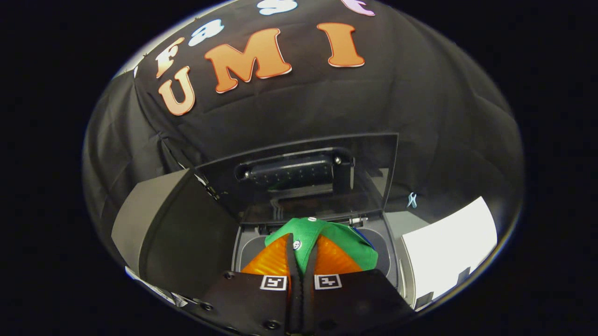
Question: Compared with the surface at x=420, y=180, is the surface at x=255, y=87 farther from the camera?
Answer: no

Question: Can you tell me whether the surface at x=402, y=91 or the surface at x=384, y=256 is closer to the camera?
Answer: the surface at x=384, y=256

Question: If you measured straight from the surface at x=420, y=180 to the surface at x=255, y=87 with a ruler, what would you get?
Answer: roughly 1.20 m

